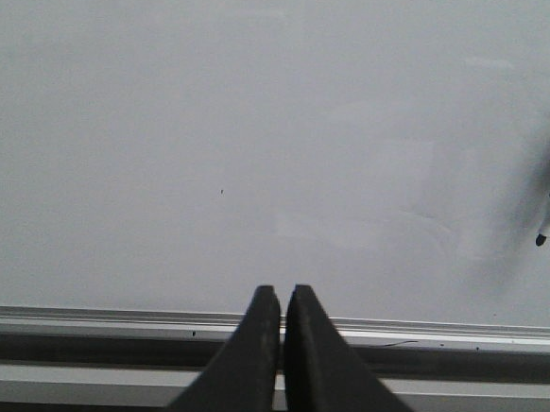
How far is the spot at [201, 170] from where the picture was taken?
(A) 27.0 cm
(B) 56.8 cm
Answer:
(A)
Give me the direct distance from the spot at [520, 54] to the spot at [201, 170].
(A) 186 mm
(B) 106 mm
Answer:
(A)
